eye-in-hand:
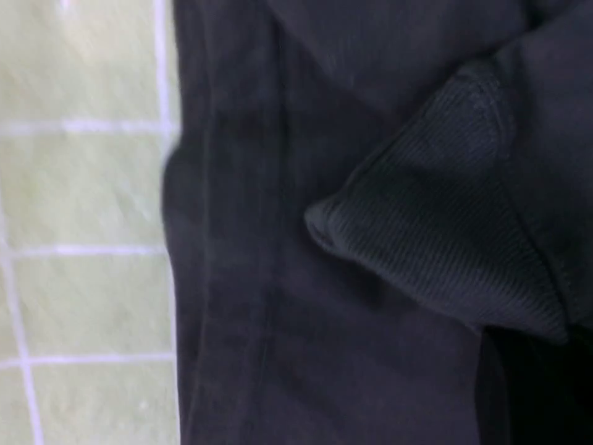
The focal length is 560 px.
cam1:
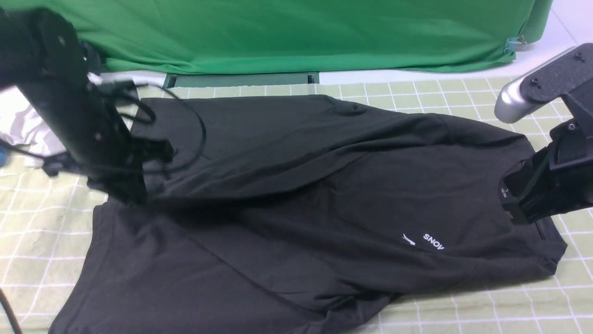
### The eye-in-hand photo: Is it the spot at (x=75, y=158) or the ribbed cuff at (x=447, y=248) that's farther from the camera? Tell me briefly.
the spot at (x=75, y=158)

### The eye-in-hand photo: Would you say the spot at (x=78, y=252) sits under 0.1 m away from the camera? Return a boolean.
False

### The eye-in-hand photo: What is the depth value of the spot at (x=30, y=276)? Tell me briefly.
About 0.171 m from the camera.

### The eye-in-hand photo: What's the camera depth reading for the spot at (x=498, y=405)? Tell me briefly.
Its depth is about 0.099 m.

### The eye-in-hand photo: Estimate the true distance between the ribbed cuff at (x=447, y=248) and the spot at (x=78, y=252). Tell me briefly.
About 0.110 m, straight-line.

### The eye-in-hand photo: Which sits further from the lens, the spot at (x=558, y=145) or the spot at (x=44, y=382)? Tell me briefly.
The spot at (x=44, y=382) lies farther out.

